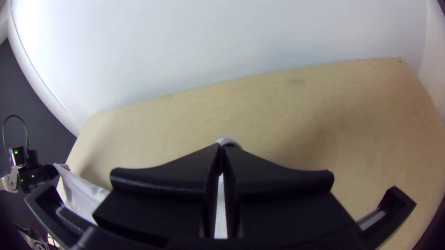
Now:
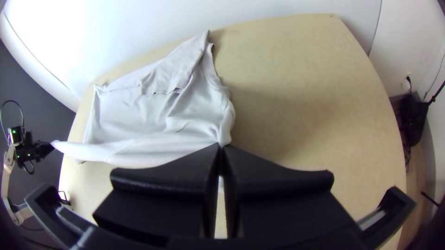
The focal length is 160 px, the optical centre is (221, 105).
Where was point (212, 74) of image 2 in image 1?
hidden
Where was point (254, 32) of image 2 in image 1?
[326, 85]
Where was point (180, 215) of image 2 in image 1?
on the gripper
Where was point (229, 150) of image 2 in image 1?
on the gripper
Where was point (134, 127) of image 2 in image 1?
hidden
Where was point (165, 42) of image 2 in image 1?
[183, 84]
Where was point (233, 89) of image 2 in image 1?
hidden
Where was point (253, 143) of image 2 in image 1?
out of view
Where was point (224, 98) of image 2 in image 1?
hidden
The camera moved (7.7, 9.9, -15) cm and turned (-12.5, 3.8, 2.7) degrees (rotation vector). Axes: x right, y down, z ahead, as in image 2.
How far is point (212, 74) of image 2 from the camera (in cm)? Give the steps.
In image 1: hidden, so can't triangulate
Depth ≈ 33.5 cm
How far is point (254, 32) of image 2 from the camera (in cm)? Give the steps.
In image 1: (326, 85)
Lens distortion: too large to triangulate
Depth ≈ 37.5 cm
